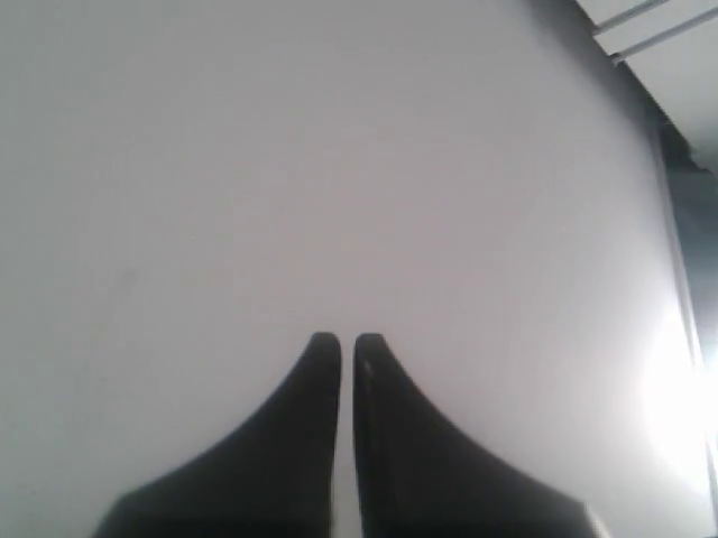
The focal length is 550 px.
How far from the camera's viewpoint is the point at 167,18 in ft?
0.981

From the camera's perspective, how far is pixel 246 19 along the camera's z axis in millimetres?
334
